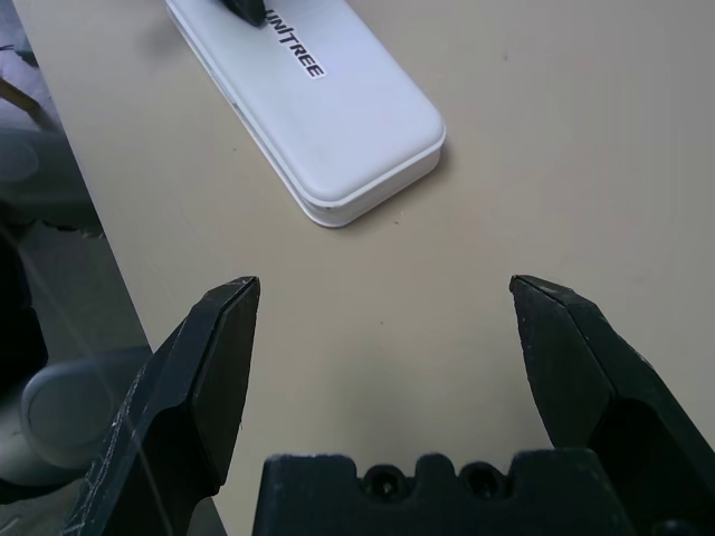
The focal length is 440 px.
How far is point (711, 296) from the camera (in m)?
0.227
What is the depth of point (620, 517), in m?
0.054
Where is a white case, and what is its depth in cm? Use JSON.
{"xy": [349, 131], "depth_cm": 22.7}
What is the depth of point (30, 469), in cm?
30.8
